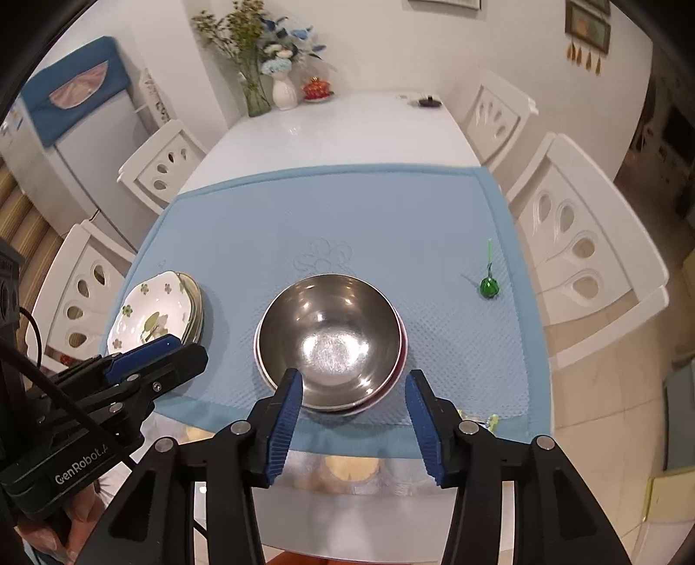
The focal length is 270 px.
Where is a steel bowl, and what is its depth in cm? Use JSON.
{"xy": [329, 326], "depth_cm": 24.8}
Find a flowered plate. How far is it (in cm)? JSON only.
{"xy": [157, 308], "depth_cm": 35.2}
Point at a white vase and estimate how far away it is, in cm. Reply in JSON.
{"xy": [283, 89], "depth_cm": 69.9}
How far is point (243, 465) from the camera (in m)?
0.065
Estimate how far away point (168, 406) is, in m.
0.299
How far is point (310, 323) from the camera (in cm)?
24.7
